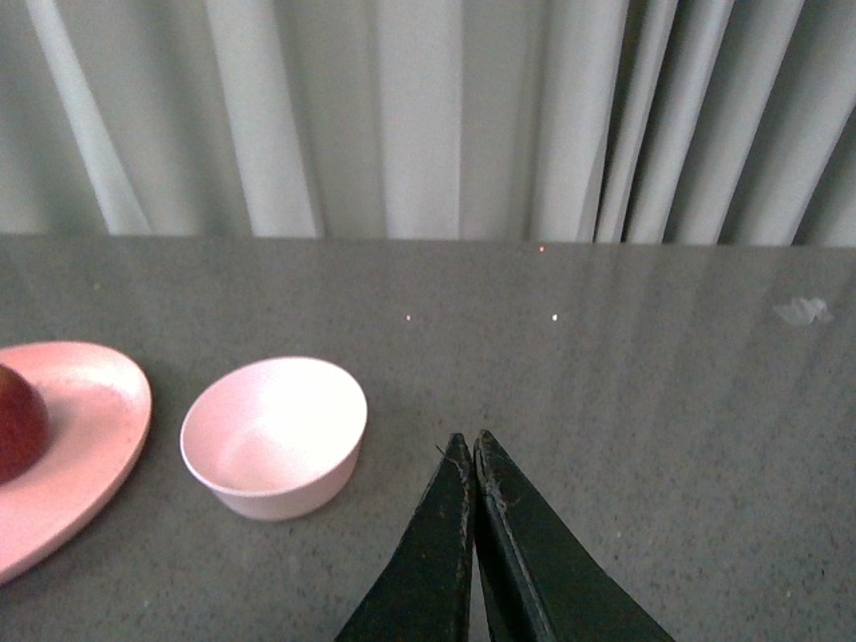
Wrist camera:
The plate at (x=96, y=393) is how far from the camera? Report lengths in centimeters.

From the viewpoint of this photo, the plate at (x=96, y=393) is 42.7 centimeters away.

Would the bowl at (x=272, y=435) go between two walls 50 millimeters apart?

No

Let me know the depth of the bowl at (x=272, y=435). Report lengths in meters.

The camera sees the bowl at (x=272, y=435) at a depth of 0.392 meters.

